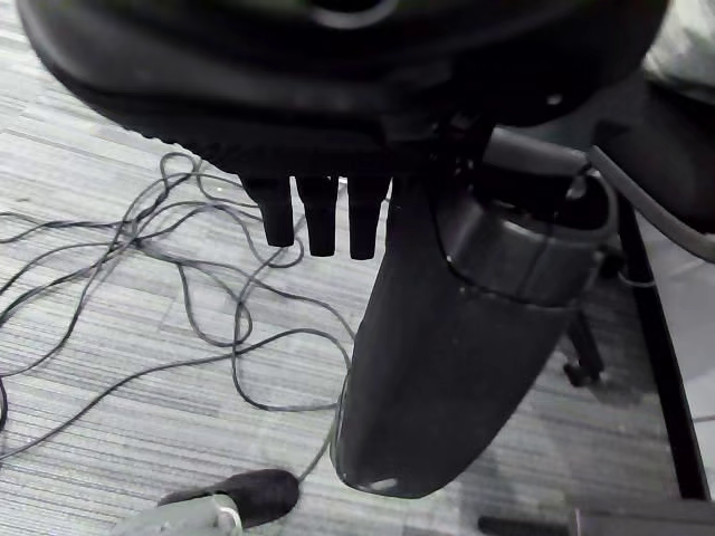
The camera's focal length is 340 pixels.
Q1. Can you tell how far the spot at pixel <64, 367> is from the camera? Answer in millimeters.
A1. 555 mm

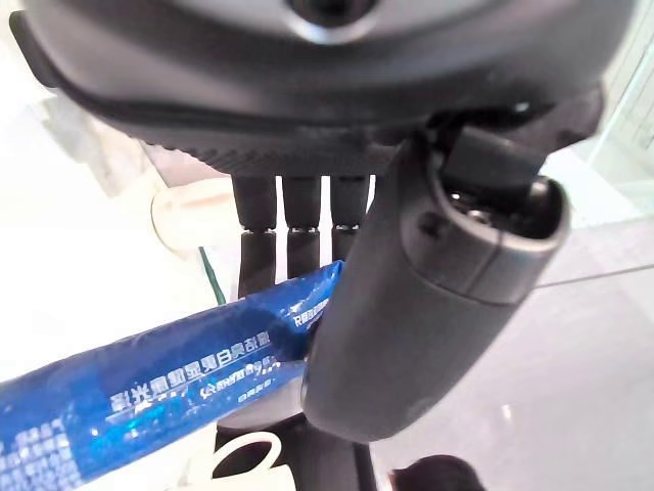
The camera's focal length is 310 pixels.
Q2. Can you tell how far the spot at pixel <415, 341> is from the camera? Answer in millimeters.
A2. 65 mm

